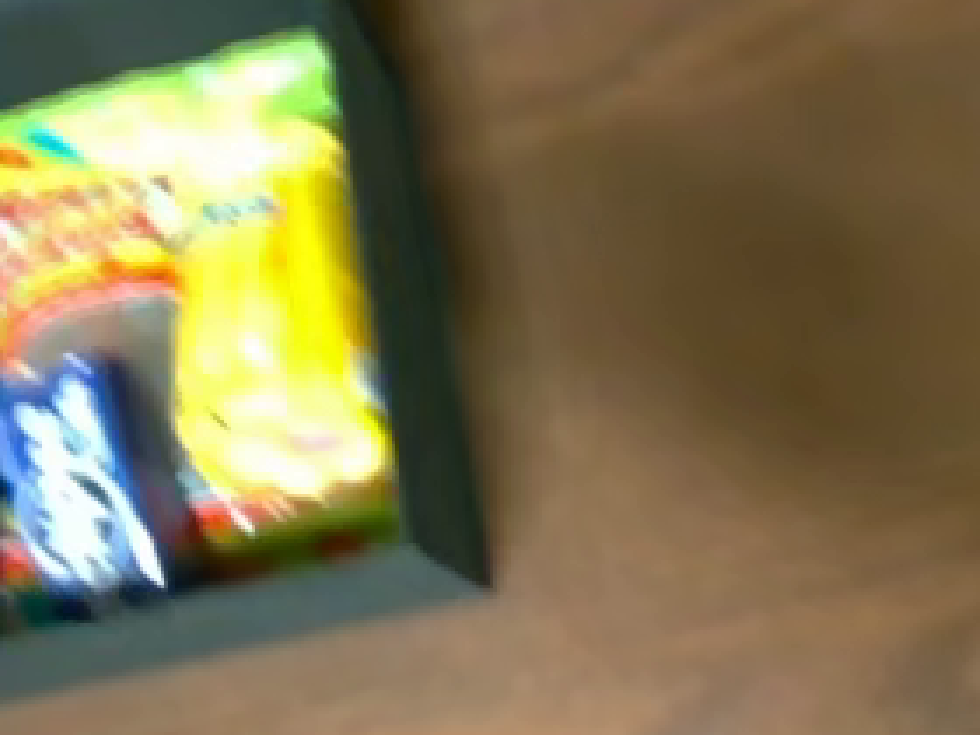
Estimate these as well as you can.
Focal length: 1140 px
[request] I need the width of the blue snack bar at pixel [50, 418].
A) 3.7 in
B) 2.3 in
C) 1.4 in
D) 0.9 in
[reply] C)
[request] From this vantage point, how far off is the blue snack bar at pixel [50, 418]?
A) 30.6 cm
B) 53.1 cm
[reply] A)
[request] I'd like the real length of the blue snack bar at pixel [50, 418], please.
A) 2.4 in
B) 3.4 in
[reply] A)
